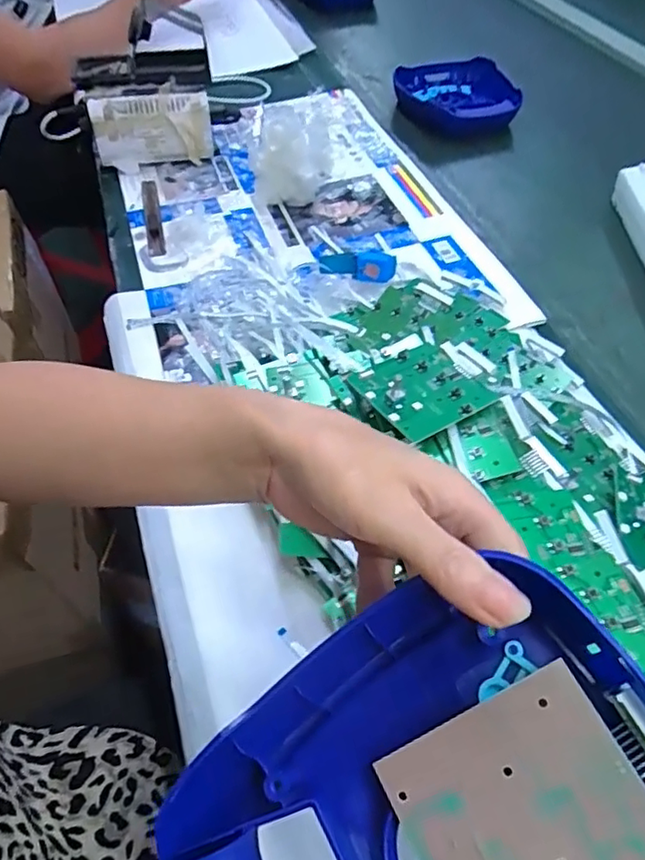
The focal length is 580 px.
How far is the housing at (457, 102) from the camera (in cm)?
85.7
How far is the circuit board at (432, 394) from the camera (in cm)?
40.2
